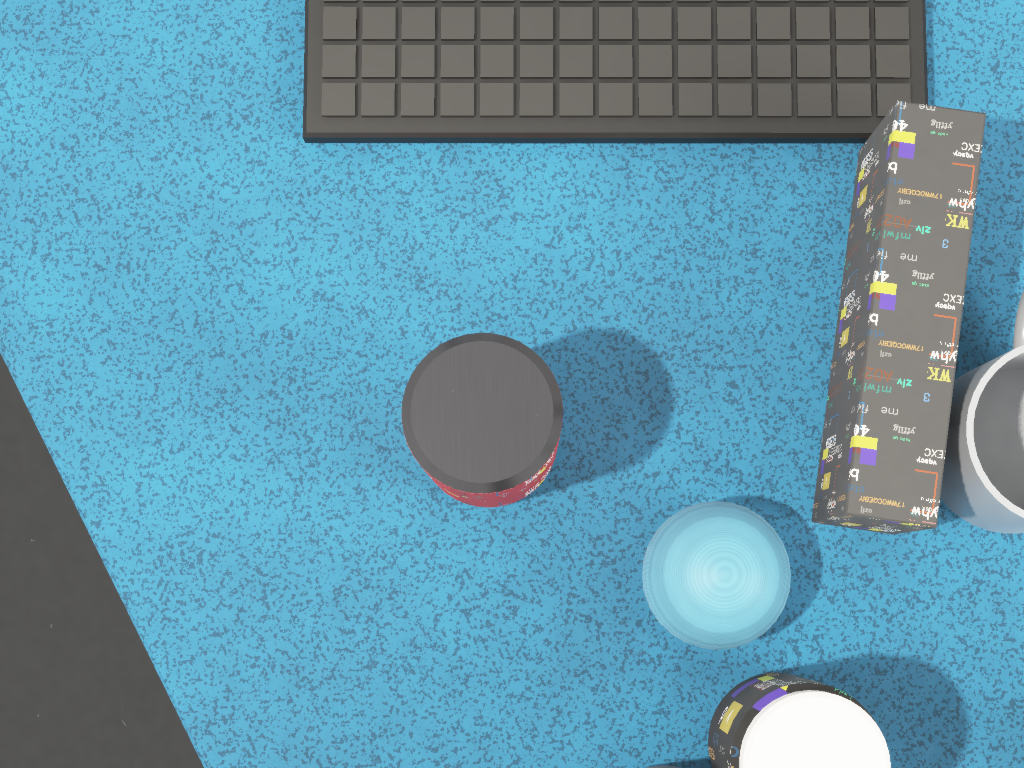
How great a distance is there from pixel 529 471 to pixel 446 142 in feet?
0.69

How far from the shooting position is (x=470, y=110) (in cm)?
80.0

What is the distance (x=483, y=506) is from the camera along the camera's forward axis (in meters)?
0.78

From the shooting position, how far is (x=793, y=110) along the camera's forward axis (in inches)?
31.57

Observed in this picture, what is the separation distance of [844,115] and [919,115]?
74 millimetres

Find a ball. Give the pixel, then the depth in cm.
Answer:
[716, 575], 72.3 cm

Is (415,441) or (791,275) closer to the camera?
(415,441)

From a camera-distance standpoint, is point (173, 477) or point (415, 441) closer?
point (415, 441)

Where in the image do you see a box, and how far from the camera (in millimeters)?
[899,321], 716 millimeters

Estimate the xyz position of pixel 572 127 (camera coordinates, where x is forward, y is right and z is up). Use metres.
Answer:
(0.802, 0.029, 0.123)

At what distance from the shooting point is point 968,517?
2.556ft

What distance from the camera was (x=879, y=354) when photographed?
28.12 inches

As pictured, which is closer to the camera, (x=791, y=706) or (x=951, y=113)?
(x=791, y=706)

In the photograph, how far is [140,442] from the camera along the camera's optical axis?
79.9cm

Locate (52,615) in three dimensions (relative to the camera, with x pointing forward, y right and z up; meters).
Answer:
(1.679, -0.462, -0.233)

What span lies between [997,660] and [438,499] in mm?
273

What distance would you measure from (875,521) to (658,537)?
0.313 ft

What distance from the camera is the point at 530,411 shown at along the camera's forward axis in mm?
676

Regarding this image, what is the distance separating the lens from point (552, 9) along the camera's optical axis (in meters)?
0.81
